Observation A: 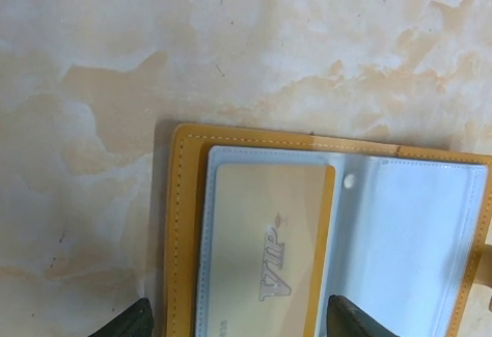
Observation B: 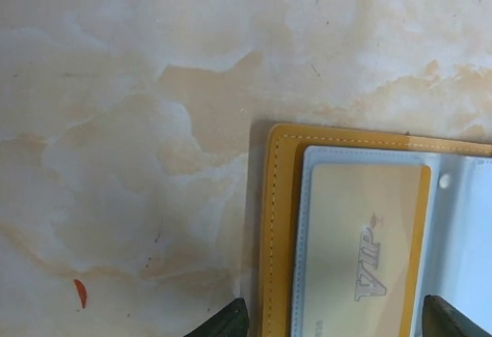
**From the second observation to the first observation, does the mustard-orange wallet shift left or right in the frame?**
left

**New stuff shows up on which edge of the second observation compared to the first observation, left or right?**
left

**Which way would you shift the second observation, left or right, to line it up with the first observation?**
left

